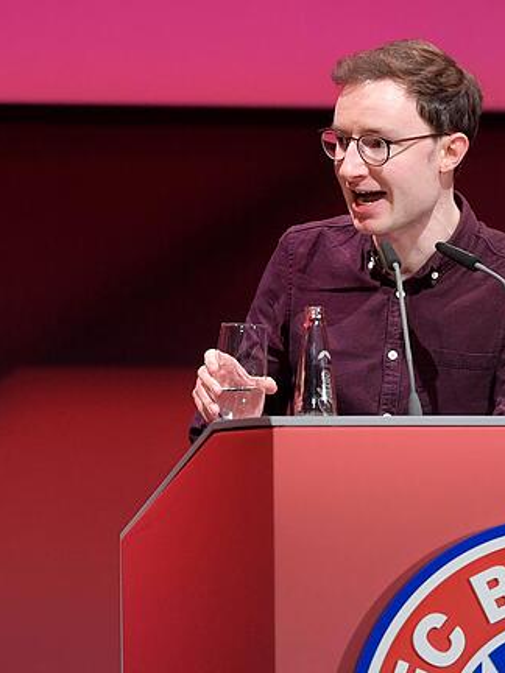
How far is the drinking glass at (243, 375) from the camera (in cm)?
1174.1
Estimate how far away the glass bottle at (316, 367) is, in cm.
1180.6
